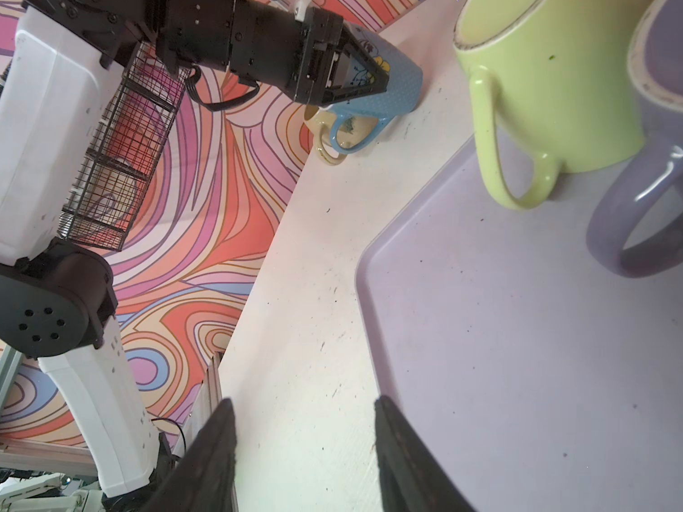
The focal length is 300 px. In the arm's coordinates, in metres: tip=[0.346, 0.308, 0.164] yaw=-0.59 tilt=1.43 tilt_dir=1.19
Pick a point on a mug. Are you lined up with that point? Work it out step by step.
Mug: at (397, 90)
Going straight down, the gripper lands at: (543, 480)
Error right in the picture ~ 0.059 m (as if seen from straight overhead; perspective puts the point's pixel left of the landing spot)
Error up in the picture ~ 0.313 m
Picture right, in the arm's axes = (cos(yaw), sin(yaw)) = (cos(-0.59), sin(-0.59)) = (0.831, -0.556)
Picture up, in the arm's axes = (-sin(yaw), cos(yaw)) = (0.556, 0.831)
Move = error right * picture right + error up * picture up = 0.059 * (0.831, -0.556) + 0.313 * (0.556, 0.831) = (0.223, 0.227) m
Goal = tip + move = (0.346, 0.308) + (0.223, 0.227) = (0.569, 0.535) m
Length of the move = sqrt(0.223**2 + 0.227**2) = 0.318 m
Lined up (within 0.02 m)? 0.318 >= 0.02, so no
